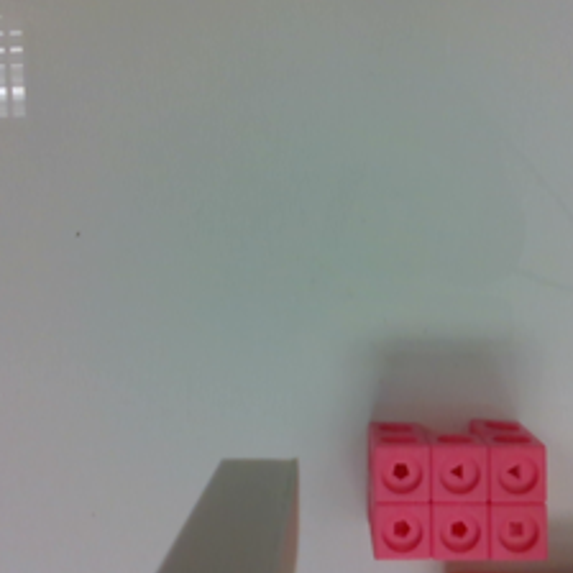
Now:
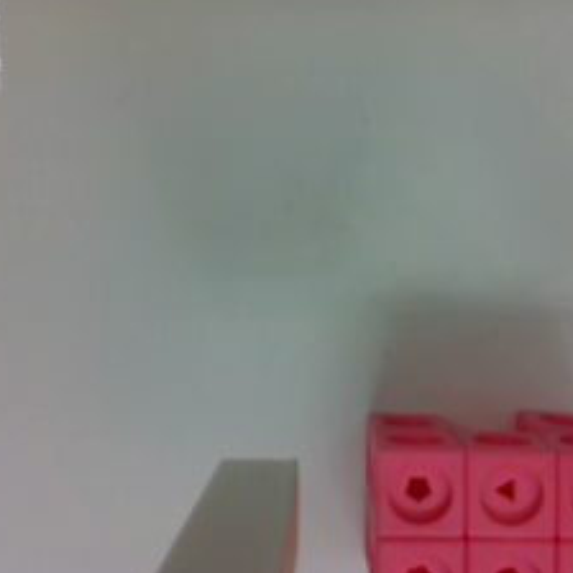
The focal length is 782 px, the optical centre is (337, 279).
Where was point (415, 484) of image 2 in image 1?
[399, 468]
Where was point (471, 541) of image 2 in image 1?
[435, 504]
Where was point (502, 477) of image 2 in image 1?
[454, 463]
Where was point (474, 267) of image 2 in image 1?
[440, 321]
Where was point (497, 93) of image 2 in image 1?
[454, 203]
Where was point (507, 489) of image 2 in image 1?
[458, 471]
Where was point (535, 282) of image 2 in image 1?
[482, 331]
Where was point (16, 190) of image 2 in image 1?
[129, 272]
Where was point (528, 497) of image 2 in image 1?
[471, 476]
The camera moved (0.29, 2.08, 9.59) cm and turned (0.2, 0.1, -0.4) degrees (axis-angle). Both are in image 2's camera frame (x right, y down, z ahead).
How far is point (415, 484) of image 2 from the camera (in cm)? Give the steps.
Match in image 1: (399, 468)
Lens distortion: small
With the camera's turn undone = (399, 468) rotated by (-0.2, -0.1, 0.4) degrees = (396, 471)
Shift in x = 396 − 415 = -19 px
Pixels from centre = 396 − 337 = 59 px
Depth = (focal length × move right − pixels from centre × move ahead) / shift = (782 × 0.29 − 59 × 9.59) / (-19) = (226.78 − 565.81) / (-19) = -339.03 / (-19) = 17.8 cm
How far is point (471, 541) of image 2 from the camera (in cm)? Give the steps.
Match in image 1: (435, 504)
Lens distortion: small
With the camera's turn undone = (435, 504) rotated by (-0.2, -0.1, 0.4) degrees = (432, 508)
Shift in x = 432 − 471 = -39 px
Pixels from centre = 432 − 337 = 95 px
Depth = (focal length × move right − pixels from centre × move ahead) / shift = (782 × 0.29 − 95 × 9.59) / (-39) = (226.78 − 911.05) / (-39) = -684.27 / (-39) = 17.5 cm
